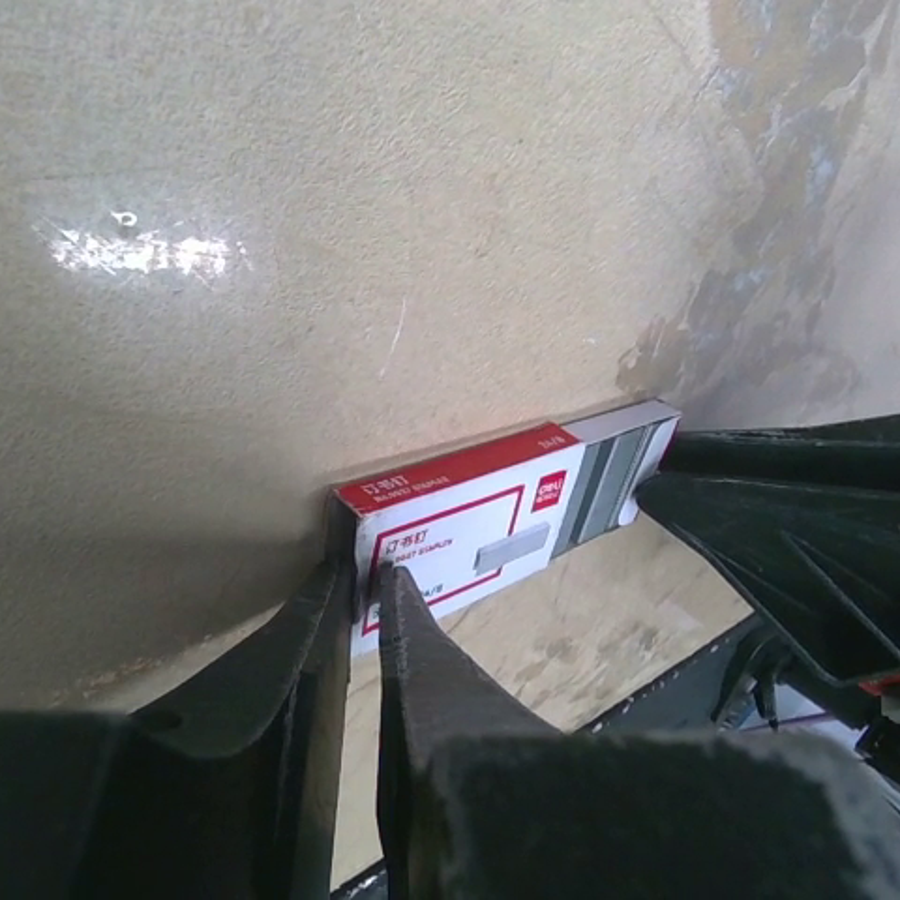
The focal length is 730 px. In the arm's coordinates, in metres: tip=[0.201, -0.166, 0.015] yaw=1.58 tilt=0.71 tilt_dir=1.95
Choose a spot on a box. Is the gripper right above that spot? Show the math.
Box: at (454, 531)
Going straight down, the gripper lands at: (365, 576)
Gap right in the picture ≈ 0.022 m
Gap up in the picture ≈ 0.002 m
Picture right, in the arm's axes = (cos(yaw), sin(yaw)) = (cos(1.58), sin(1.58)) = (-0.009, 1.000)
Picture up, in the arm's axes = (-sin(yaw), cos(yaw)) = (-1.000, -0.009)
Move = gap right * picture right + gap up * picture up = 0.022 * (-0.009, 1.000) + 0.002 * (-1.000, -0.009) = (-0.002, 0.022) m
Goal = tip + move = (0.201, -0.166) + (-0.002, 0.022) = (0.199, -0.144) m
Length of the move = sqrt((-0.002)^2 + 0.022^2) = 0.022 m
Lined up (within 0.02 m)? 0.022 >= 0.02, so no
